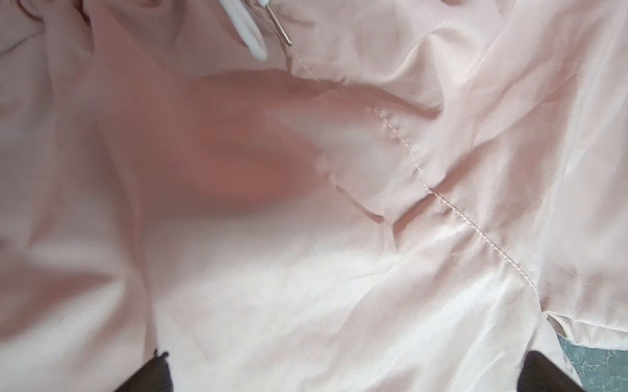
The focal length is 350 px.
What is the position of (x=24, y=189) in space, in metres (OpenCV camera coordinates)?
(-0.115, -0.003, 0.153)

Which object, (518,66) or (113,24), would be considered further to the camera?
(518,66)

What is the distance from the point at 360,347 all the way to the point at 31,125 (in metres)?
0.179

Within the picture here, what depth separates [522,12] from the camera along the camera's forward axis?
0.733 feet

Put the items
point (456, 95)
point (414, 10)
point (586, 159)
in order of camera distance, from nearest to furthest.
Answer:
point (414, 10)
point (456, 95)
point (586, 159)

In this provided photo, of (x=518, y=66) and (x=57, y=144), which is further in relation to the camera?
(x=518, y=66)

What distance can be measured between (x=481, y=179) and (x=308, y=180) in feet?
0.392

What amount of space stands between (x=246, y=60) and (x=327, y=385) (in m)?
0.160

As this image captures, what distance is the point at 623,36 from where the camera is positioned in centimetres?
23.3

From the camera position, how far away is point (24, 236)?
0.505ft

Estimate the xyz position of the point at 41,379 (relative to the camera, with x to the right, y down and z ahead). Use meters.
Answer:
(-0.109, 0.068, 0.158)

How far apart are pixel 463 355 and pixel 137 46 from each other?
0.232m

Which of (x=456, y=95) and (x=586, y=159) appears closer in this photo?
(x=456, y=95)

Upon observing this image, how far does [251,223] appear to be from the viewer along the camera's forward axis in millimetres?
146

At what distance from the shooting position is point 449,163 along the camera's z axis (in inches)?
8.21

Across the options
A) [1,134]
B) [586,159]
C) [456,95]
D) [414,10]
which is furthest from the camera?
[586,159]

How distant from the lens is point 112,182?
0.534ft

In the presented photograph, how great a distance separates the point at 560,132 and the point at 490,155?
0.051m

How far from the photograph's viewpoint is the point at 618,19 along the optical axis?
230mm

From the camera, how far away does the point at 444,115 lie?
196 mm

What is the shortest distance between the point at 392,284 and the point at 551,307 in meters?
0.129

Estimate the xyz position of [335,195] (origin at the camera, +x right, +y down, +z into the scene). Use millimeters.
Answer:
(11, -1, 159)

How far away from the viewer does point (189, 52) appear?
0.167m
